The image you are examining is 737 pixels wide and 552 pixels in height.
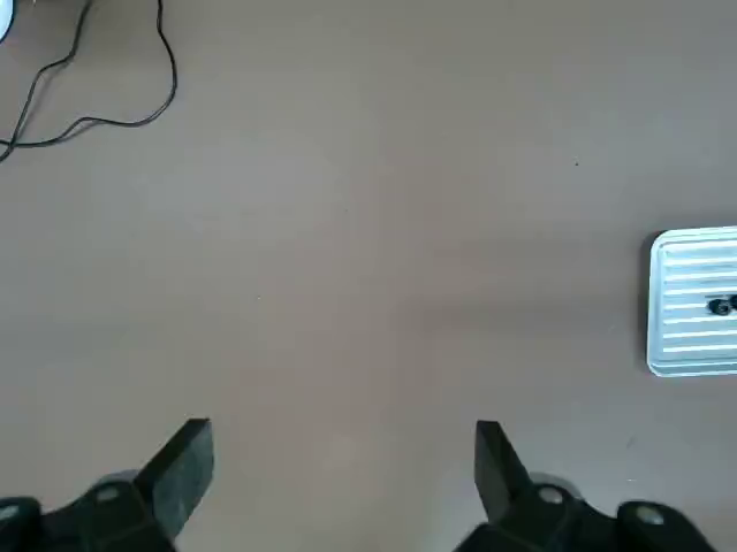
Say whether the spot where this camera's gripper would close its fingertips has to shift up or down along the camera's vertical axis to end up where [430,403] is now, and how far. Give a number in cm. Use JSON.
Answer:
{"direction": "down", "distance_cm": 11.9}

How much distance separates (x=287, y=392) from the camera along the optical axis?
0.629 metres

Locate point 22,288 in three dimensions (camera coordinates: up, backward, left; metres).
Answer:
(-0.008, -0.615, 0.484)

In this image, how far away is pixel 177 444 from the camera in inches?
4.71

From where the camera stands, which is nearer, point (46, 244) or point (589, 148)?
point (589, 148)

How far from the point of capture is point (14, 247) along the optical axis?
0.606 m

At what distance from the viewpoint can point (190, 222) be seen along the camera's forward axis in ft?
1.950

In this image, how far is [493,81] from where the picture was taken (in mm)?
555

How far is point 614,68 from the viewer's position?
0.548m

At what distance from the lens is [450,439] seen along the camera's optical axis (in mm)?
634

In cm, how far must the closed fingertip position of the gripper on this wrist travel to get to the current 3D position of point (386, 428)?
50.4

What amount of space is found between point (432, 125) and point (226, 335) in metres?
0.393

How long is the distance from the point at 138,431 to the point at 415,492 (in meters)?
0.412

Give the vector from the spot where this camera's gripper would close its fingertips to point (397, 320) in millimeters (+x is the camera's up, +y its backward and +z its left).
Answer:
(-1, -452, -45)

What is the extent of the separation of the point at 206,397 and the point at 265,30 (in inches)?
19.54

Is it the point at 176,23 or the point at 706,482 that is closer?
the point at 176,23

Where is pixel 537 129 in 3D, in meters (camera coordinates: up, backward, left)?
(0.194, -0.563, -0.211)

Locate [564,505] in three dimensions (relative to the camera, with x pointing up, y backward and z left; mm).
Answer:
(-46, -92, -40)

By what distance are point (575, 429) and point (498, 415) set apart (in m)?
0.111

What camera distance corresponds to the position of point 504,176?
574mm

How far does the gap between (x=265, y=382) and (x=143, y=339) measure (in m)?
0.181

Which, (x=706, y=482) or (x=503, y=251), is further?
(x=706, y=482)

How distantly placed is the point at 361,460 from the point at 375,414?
7.5 centimetres

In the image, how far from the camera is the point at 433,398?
62.5cm

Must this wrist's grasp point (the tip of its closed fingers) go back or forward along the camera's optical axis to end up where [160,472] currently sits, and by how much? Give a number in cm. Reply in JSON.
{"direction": "back", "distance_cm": 4.8}
